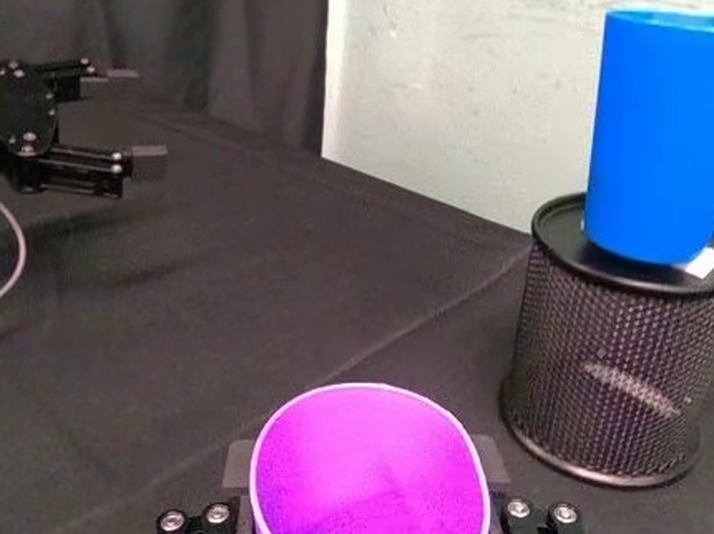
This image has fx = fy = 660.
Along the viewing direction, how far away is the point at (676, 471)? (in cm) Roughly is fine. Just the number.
28

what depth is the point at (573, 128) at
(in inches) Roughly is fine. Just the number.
30

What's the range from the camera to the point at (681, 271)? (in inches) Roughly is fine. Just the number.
9

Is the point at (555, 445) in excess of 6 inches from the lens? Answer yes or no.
Yes

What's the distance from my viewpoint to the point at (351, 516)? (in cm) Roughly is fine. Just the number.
17

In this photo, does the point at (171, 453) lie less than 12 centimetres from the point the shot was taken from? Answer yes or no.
No

